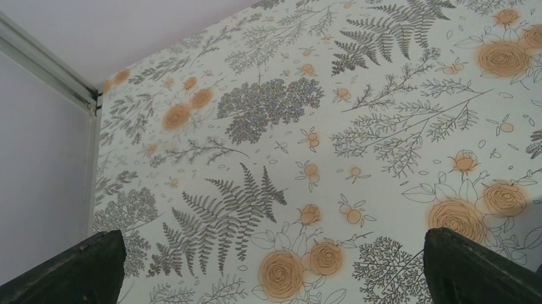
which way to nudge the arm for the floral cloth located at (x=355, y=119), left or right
Right.
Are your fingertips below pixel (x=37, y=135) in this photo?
Yes.
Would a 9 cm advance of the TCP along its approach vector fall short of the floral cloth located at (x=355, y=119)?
Yes.
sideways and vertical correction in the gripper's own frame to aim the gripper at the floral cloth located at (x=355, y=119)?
Right by 8.5 cm, down by 5.4 cm.
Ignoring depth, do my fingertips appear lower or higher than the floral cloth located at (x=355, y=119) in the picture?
Lower.
